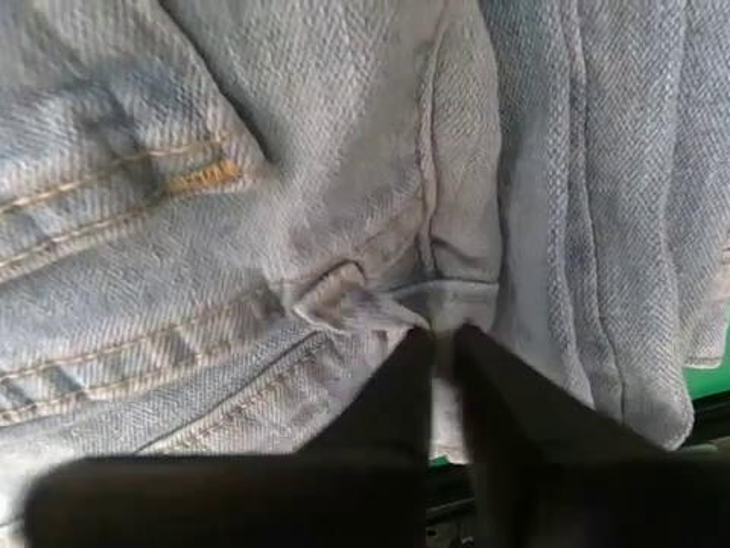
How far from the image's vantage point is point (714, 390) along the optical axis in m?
0.176

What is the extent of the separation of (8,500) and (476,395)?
0.421 feet

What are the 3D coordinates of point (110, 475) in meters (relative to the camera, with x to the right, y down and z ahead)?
(-0.018, 0.014, 0.035)

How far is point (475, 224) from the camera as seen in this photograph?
0.365ft

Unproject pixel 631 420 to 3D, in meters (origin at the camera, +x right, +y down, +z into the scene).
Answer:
(0.071, 0.039, 0.126)

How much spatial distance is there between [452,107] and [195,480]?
83 millimetres

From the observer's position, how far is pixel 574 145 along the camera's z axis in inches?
3.93

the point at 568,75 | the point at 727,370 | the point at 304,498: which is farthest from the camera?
the point at 727,370

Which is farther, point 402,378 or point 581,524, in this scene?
point 402,378

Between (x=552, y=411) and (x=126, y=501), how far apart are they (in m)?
0.053

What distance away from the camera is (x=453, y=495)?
191mm

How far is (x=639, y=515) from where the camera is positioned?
0.040 m

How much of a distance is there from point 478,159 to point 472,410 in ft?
0.167

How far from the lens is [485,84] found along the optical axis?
0.312ft

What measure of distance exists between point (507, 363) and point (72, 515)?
67 millimetres

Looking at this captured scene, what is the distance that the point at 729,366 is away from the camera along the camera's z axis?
0.169 meters

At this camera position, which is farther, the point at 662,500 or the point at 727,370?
the point at 727,370

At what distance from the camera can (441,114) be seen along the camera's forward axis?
0.097 metres

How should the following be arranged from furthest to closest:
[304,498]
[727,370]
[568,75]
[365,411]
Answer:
1. [727,370]
2. [568,75]
3. [365,411]
4. [304,498]

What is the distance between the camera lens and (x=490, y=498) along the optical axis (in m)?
0.080

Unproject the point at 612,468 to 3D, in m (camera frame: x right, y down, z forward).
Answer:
(0.023, 0.018, 0.045)

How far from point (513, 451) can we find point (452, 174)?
58mm

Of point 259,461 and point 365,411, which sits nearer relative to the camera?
point 259,461
